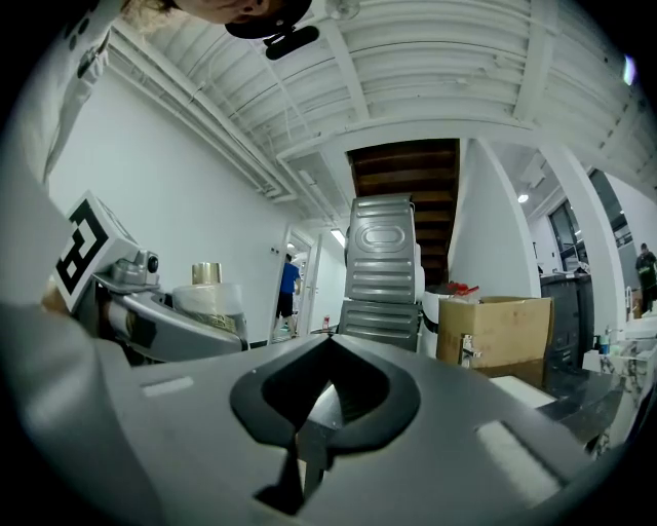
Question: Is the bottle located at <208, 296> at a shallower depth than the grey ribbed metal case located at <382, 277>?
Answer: yep

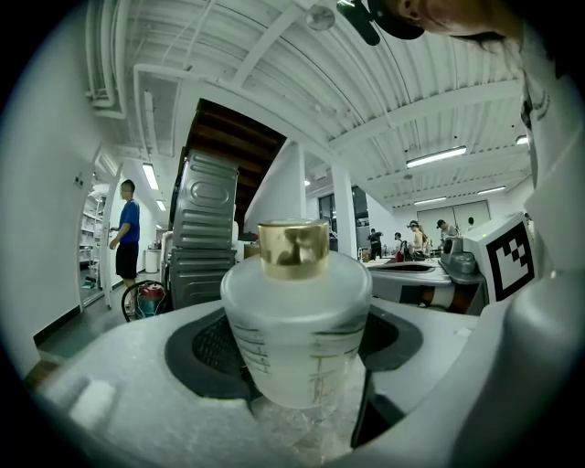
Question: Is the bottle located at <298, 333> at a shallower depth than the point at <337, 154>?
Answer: yep

